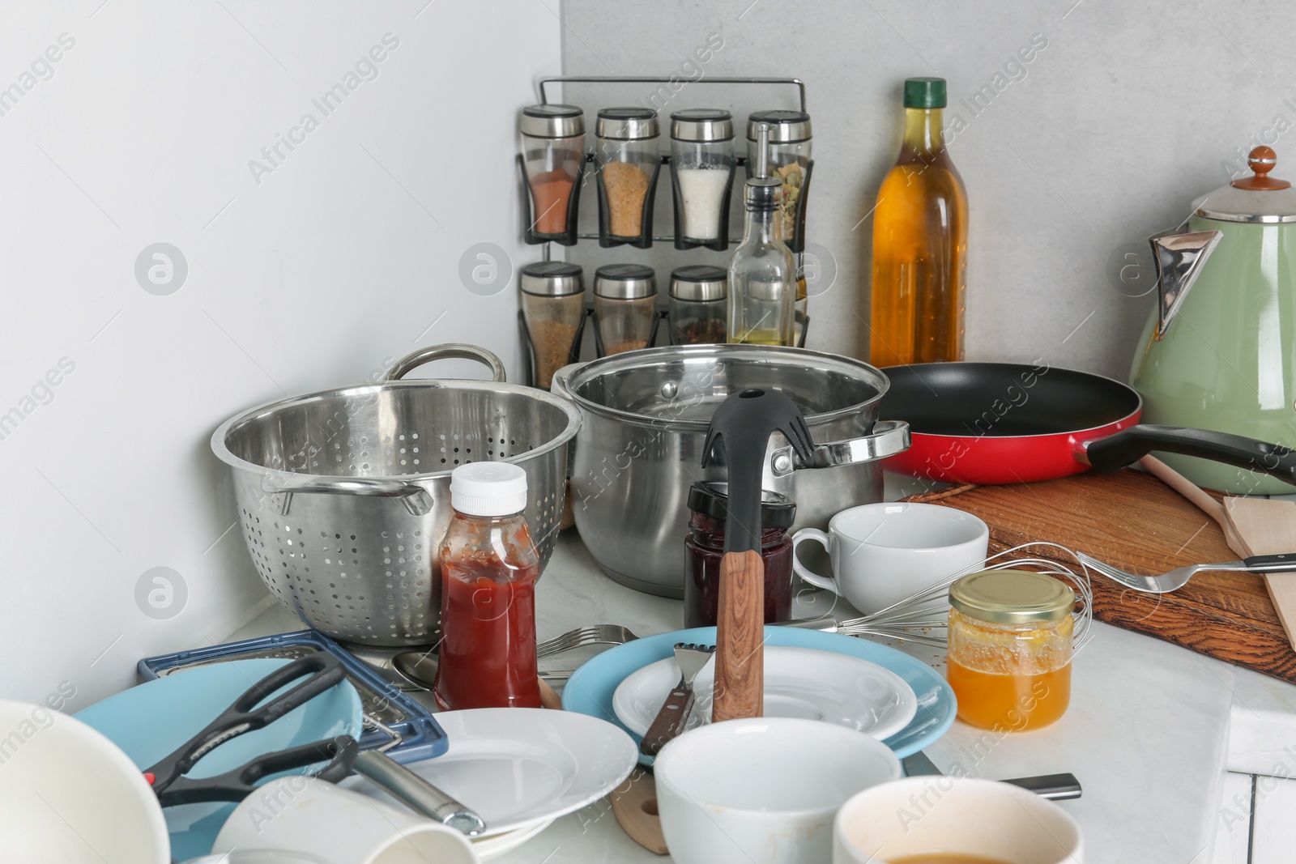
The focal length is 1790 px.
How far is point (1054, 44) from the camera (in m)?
1.655
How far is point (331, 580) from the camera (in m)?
1.223
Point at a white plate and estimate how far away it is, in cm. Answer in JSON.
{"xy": [783, 692], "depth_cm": 119.1}
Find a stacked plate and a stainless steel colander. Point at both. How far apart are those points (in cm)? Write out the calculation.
Stacked plate: pixel (788, 686), depth: about 119.6 cm
Stainless steel colander: pixel (382, 487), depth: about 116.5 cm
Difference across the image: about 29.8 cm
Depth difference = 119.6 - 116.5 = 3.1 cm
Distance = sqrt(difference across the image^2 + depth difference^2) = sqrt(29.8^2 + 3.1^2) = 30.0 cm
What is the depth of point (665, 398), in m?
1.551
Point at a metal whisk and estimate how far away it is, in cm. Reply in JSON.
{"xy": [936, 619], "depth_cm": 131.1}
